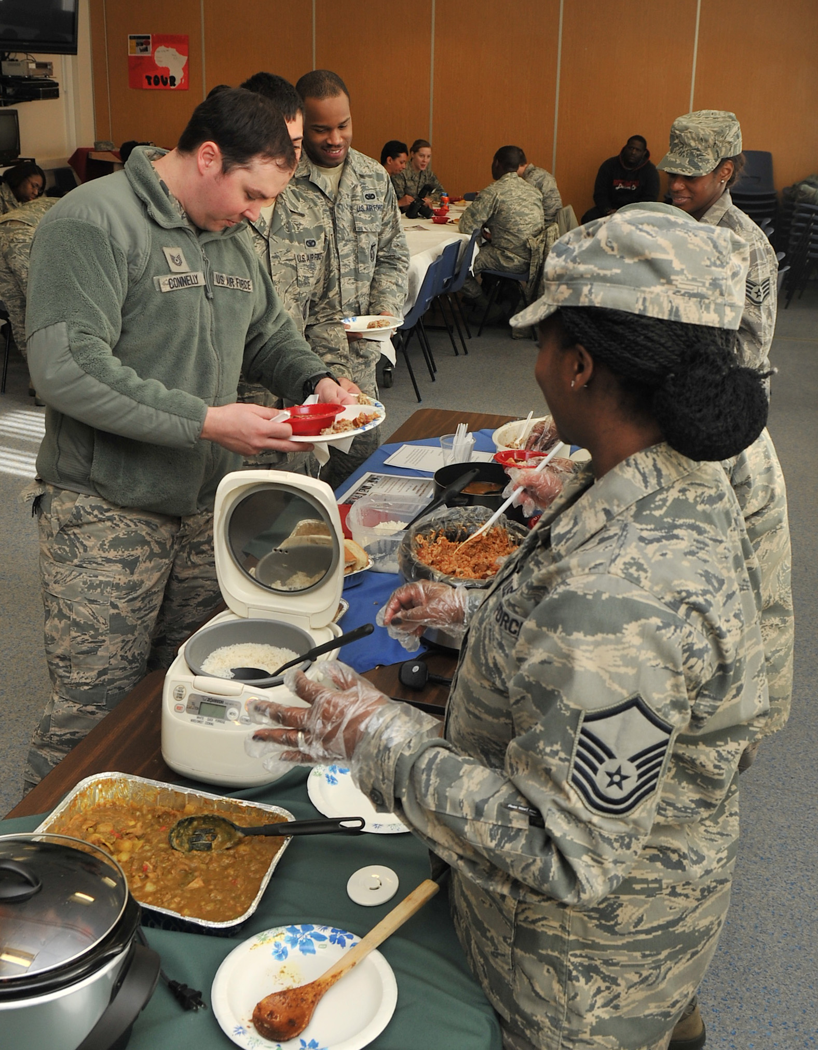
What distance separates the spot at pixel 172,763 from the camera in m? Leave out the unit.
1.85
From this vantage point, how far off is the aluminum foil tray of curry near 163,868 in m? Leave out the unit.
1.71
Tell me the distance from the viewpoint to the camouflage patrol cap near 646,269. Give it in m. Leave out the unit.
1.37
Tell me how far into the scene the clear plastic glove near 317,719 sits, measured from the camera. Give it in m. Leave out the unit.
1.54
Is distance camera to the wooden spoon near 305,996 smaller than 2.5 m? Write 1 for yes and 0 for no.
1
Which is farther away in this picture, the spot at pixel 56,524 or the spot at pixel 595,341?
spot at pixel 56,524
